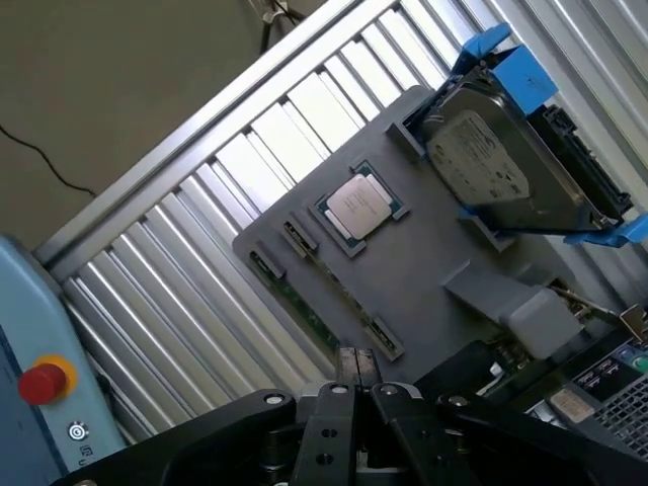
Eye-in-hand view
To grasp the square silver processor chip seen at (358, 207), the gripper must open about 0.048 m.
The camera depth at the square silver processor chip seen at (358, 207) is 0.318 m.
